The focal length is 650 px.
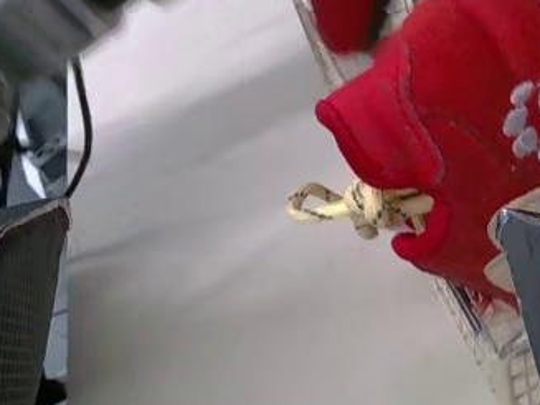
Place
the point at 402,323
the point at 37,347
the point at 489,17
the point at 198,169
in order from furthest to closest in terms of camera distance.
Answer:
the point at 198,169 → the point at 402,323 → the point at 489,17 → the point at 37,347

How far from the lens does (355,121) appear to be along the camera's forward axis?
0.16 meters

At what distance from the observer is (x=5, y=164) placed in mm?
380

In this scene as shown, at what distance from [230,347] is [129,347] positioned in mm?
67

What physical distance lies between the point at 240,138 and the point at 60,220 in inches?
14.00

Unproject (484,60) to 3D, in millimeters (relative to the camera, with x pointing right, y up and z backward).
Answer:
(49, 32, -148)

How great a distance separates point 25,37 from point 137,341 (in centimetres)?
17.5

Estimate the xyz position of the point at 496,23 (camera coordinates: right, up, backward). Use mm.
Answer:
(51, 41, -148)

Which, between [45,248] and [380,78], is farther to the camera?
[380,78]

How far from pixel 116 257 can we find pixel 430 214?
290mm

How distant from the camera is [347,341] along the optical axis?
30.8 centimetres

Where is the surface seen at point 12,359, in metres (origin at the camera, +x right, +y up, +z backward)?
(-0.031, -0.019, -0.076)

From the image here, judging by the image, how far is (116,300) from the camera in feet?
1.29

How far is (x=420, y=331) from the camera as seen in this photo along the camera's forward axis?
29.5 centimetres

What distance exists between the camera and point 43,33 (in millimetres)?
321

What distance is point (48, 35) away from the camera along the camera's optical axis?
1.056 feet

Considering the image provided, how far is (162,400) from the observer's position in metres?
0.33

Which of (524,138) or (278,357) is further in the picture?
(278,357)

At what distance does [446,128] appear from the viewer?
0.15 m

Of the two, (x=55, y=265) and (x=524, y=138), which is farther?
(x=524, y=138)

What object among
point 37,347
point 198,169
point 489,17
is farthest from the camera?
point 198,169

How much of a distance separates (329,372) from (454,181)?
168mm

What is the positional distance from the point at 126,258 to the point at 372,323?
0.18 meters
